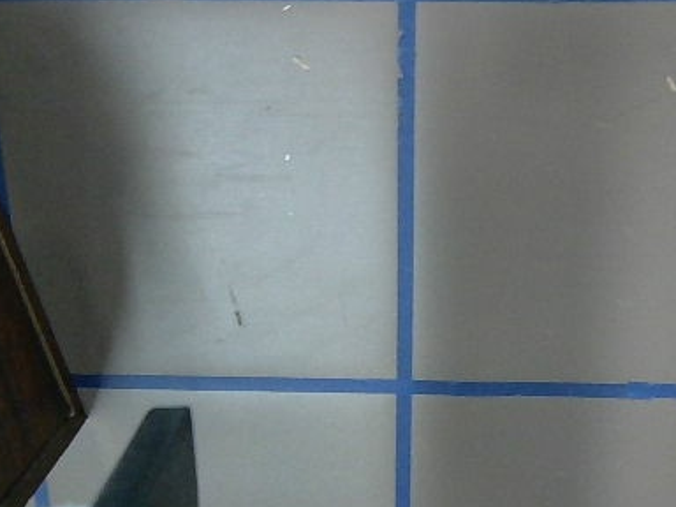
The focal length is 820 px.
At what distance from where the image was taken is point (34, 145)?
18.83 inches

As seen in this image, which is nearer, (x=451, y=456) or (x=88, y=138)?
(x=88, y=138)

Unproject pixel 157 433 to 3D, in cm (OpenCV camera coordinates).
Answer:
(-2.9, 2.9, 13.8)

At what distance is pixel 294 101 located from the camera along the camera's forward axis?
1.505 ft

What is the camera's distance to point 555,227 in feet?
1.539

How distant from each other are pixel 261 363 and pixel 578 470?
21.0 centimetres

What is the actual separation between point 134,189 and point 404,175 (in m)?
0.156

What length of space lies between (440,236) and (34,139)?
239 millimetres

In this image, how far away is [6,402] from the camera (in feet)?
1.481

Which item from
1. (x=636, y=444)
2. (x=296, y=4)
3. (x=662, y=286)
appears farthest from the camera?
(x=636, y=444)

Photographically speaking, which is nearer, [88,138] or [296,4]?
[296,4]

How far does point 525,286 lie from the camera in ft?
1.582

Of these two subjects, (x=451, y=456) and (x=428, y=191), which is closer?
(x=428, y=191)

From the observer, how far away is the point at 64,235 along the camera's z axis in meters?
0.495

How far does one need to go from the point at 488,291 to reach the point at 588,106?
0.121m

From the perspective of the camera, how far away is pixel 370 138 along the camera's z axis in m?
0.462

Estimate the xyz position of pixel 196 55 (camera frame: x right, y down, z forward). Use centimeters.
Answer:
(-7.8, -10.9, 45.5)

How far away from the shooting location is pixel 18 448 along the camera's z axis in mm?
451

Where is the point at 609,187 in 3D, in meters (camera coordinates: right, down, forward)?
(0.154, -0.037, 0.459)

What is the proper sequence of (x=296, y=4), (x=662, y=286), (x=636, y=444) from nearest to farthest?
1. (x=296, y=4)
2. (x=662, y=286)
3. (x=636, y=444)

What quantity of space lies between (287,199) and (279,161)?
0.076 ft

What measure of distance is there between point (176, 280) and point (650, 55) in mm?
299

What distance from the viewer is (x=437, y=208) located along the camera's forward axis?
472 millimetres
